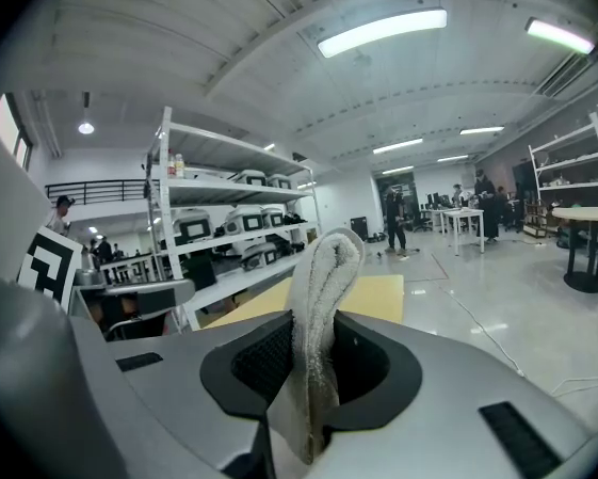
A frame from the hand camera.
Question: Camera distance of the surface at x=370, y=187? In m, please.
Answer: The depth is 4.54 m.

Question: how far the surface at x=280, y=144 from the surface at x=326, y=124
In m, please.
Answer: 0.91 m

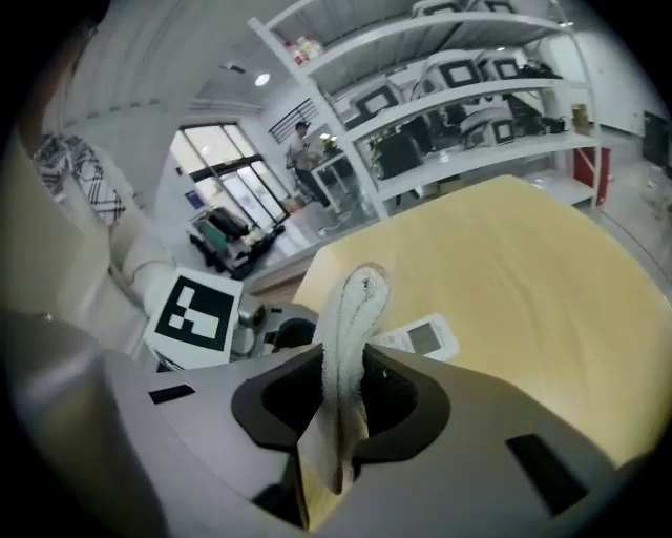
Question: Camera distance of the surface at x=281, y=334? In m, please.
Answer: The depth is 0.15 m.

Question: how far the surface at x=330, y=273 from the surface at x=393, y=249
In m, please.
Answer: 0.15 m

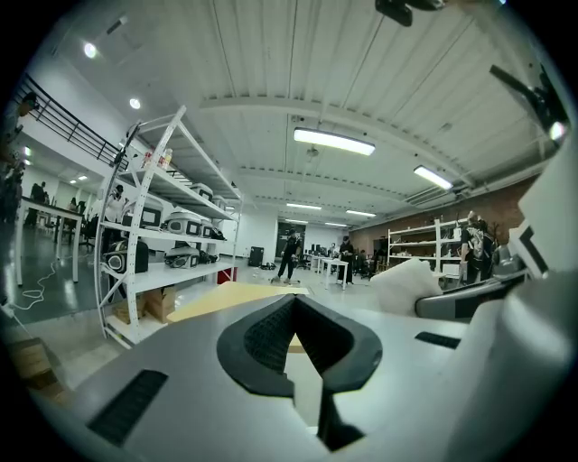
Question: Camera distance of the surface at x=363, y=302? In m, please.
Answer: The depth is 2.41 m.

Question: how far the surface at x=173, y=191 from the surface at x=259, y=239
In m, please.
Answer: 4.55 m

